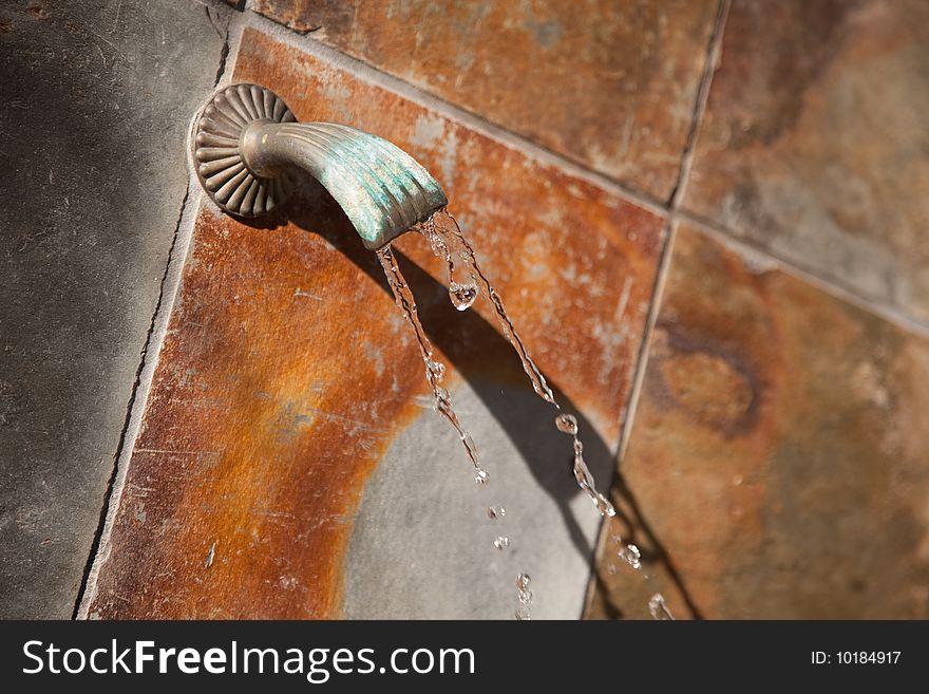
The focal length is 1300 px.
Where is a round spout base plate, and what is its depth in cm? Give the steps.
Location: (227, 151)
Opposite edges: (233, 85), (240, 216)
Span in the image = sqrt((240 - 233)^2 + (216 - 85)^2) = 131 px
Actual span ≈ 6.9 cm
Distance from the camera = focal length * actual span / span in the image = 1300 * 6.9 / 131 = 68.5 cm
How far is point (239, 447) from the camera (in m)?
0.700
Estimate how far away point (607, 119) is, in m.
0.810
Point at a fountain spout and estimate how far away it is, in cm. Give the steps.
Location: (324, 151)
Opposite edges: (193, 130), (447, 204)
Span in the image = sqrt((447 - 193)^2 + (204 - 130)^2) = 265 px
Actual span ≈ 13.2 cm
Distance from the camera = focal length * actual span / span in the image = 1300 * 13.2 / 265 = 64.8 cm
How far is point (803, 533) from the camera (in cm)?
88.7
